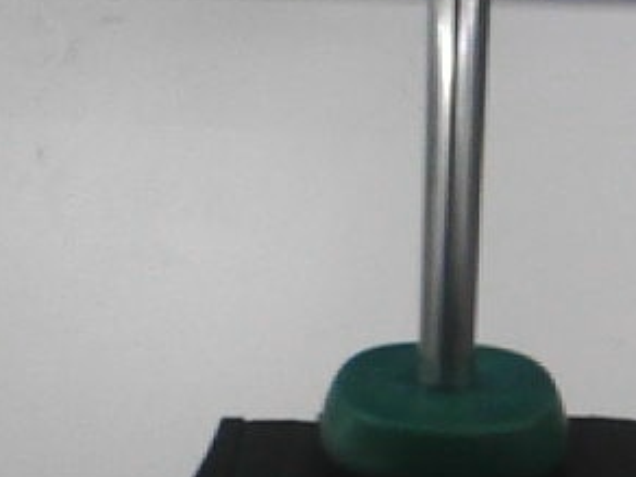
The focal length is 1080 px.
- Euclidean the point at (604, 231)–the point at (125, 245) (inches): 9.3
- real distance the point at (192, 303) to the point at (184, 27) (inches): 7.0
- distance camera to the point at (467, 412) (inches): 4.2
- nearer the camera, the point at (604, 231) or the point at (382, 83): point at (604, 231)
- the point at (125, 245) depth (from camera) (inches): 21.8
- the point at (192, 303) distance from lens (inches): 20.8
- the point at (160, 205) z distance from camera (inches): 22.1
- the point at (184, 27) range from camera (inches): 24.4
